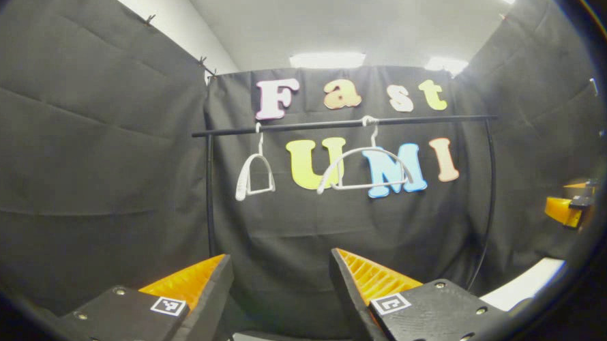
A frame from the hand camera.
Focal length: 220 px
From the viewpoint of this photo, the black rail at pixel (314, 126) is 0.56m away.
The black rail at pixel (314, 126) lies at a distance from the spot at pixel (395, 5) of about 2.50m.
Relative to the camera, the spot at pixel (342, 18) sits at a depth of 1.99m.
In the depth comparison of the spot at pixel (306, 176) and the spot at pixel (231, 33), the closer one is the spot at pixel (306, 176).
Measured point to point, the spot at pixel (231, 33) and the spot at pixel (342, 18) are 1.43m apart.
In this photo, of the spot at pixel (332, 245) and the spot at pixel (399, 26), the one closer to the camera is the spot at pixel (332, 245).
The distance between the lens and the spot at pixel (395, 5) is 1.64m.
